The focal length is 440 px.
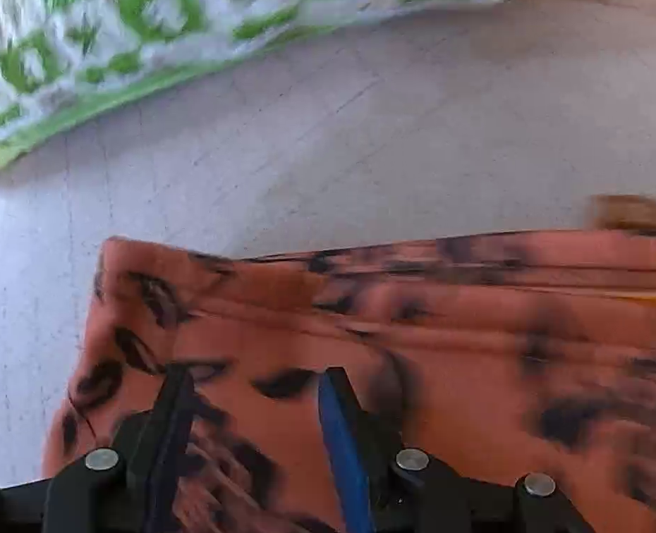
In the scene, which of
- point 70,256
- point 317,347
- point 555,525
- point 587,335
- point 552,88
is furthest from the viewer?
point 70,256

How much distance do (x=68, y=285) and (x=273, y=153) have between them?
0.14m

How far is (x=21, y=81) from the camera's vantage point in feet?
0.68

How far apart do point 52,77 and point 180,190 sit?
116 mm

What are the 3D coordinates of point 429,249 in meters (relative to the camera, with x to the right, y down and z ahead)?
(0.038, -0.006, 0.161)

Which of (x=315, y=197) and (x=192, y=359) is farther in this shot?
(x=315, y=197)

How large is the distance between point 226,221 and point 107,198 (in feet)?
0.32

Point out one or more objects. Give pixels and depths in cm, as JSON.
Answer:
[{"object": "garment", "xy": [560, 366], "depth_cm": 11.4}]

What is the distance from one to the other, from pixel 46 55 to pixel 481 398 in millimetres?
281

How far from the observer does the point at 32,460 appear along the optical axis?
169mm

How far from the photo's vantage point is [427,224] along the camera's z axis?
179 mm

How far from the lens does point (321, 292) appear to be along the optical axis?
16.2cm

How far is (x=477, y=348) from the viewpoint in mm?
127

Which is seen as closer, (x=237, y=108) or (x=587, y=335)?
(x=587, y=335)

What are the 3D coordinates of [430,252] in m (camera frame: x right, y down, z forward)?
(0.039, -0.005, 0.159)

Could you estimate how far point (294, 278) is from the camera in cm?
16.8

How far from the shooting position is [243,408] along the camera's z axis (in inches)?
5.58

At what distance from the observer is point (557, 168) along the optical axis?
17.5 cm
